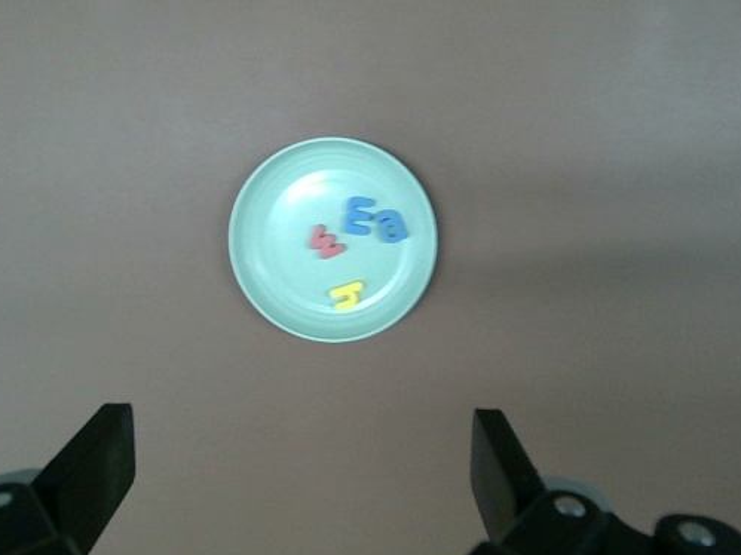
Project the fingertip-to-green plate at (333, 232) vector onto the approach axis: how long is it? I need it in centimetres.
=> 41.5
How should I move — left/right, up/down — so the gripper aims at the green plate? I need it in centimetres. Positive means right and down.
=> (+0.3, -1.4)
